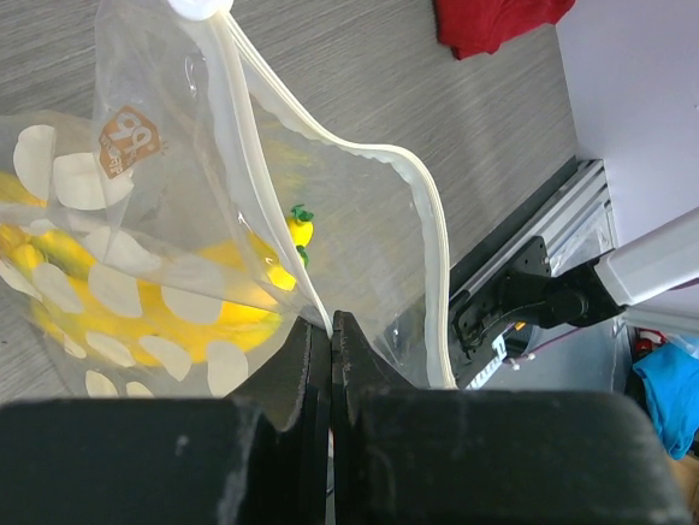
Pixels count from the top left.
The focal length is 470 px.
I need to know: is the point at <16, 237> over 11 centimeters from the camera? Yes.
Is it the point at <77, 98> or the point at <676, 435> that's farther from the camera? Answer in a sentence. The point at <676, 435>, it's more distant.
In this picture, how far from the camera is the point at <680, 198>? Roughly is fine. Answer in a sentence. I'd estimate 71 centimeters.
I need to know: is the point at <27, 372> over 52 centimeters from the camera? No.
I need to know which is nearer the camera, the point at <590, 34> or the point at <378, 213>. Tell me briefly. Should be the point at <378, 213>.
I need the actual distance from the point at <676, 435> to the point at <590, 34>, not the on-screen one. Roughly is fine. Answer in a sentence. My estimate is 68 centimeters.
